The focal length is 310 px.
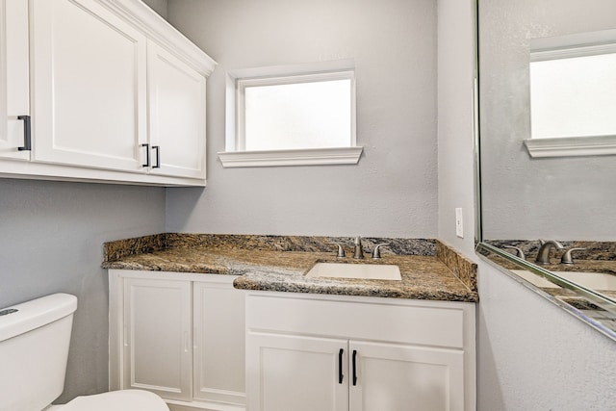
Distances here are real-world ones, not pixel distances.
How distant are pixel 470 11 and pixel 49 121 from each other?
1.54 meters

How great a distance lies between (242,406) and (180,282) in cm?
70

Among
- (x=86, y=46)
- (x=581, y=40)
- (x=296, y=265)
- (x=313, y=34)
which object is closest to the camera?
(x=581, y=40)

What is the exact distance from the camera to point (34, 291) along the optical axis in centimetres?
131

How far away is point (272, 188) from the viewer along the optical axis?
2008 millimetres

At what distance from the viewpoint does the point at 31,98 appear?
3.28 feet

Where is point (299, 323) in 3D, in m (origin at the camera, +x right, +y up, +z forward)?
(-0.03, -0.49, 1.26)

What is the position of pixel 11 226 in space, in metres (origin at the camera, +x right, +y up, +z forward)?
(-1.19, -0.08, 1.23)

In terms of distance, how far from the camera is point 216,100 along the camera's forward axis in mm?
2084

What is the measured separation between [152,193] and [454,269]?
6.09 ft

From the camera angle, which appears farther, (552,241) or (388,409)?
(388,409)

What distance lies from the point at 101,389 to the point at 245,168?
1.46m

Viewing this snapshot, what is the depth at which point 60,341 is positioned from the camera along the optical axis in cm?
124

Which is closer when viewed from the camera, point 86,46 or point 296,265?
point 86,46

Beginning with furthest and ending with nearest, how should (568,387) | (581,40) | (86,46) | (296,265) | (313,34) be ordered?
(313,34) > (296,265) > (86,46) > (568,387) > (581,40)

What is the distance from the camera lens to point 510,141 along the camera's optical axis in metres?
0.77

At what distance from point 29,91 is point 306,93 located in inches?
56.5

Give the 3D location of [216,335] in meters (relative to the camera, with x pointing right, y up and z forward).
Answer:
(-0.47, -0.66, 1.56)

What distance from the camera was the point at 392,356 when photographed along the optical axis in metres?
1.18

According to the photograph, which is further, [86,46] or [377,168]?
[377,168]

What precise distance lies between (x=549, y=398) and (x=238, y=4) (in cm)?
243

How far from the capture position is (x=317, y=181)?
6.37 ft

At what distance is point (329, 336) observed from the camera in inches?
48.6
